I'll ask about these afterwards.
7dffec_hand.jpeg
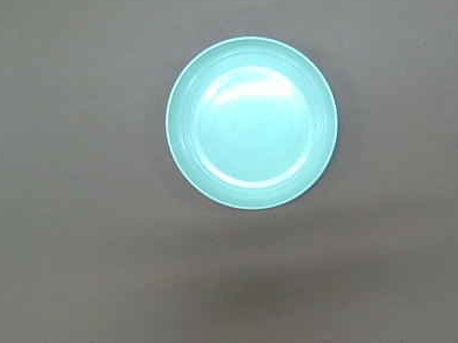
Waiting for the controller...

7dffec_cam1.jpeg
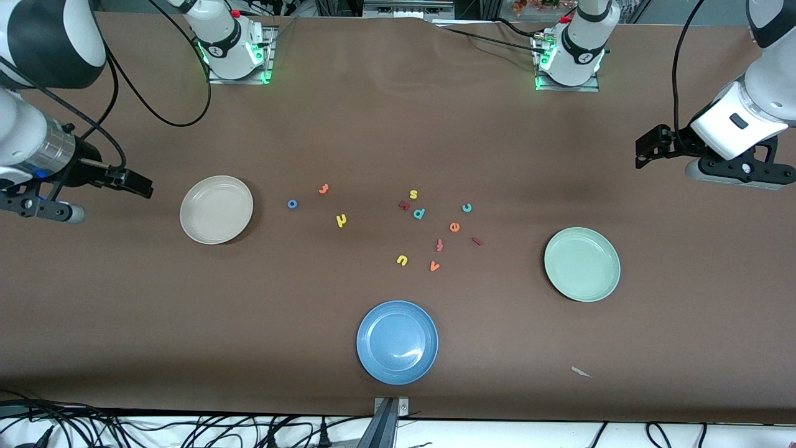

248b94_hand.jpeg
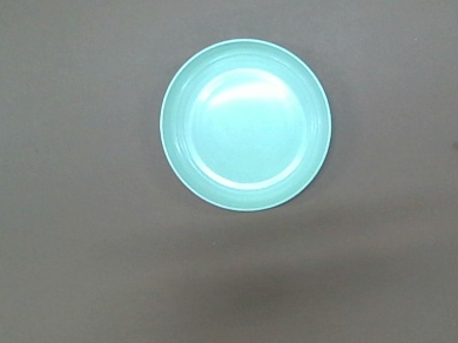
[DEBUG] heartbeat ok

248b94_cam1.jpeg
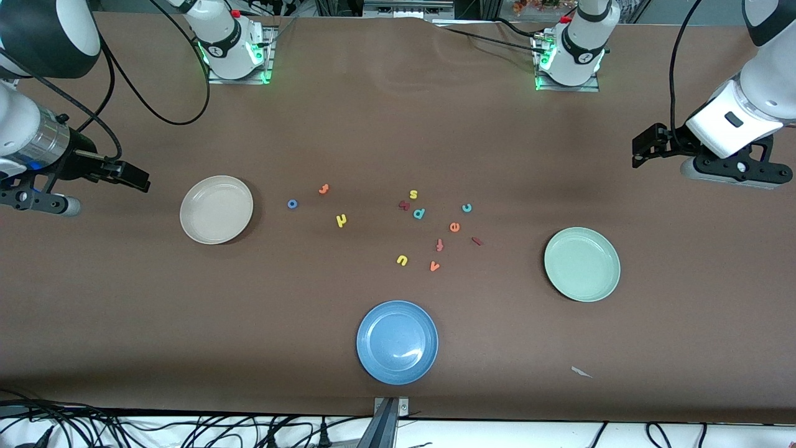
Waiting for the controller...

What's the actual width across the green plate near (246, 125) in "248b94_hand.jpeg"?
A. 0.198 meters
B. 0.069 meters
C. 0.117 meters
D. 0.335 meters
A.
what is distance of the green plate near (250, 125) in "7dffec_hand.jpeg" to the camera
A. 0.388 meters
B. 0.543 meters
B.
